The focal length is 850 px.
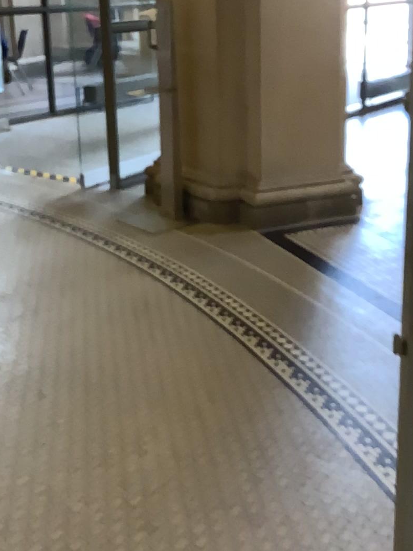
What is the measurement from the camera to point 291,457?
9.07ft

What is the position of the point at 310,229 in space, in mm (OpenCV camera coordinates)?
(613, -268, 4945)

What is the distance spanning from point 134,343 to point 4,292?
2.96ft

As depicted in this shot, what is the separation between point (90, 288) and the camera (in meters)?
4.23

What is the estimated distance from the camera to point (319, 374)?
330 centimetres

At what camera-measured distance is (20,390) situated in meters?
3.22

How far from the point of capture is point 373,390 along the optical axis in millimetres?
3167

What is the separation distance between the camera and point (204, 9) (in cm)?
485

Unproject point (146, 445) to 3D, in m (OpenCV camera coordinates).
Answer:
(-0.20, 0.55, 2.85)

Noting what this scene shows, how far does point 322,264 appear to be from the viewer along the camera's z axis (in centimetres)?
445

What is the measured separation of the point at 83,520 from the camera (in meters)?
2.50

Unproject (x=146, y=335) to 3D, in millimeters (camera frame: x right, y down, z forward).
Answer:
(-258, 255, 3688)

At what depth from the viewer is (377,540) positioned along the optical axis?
2364mm
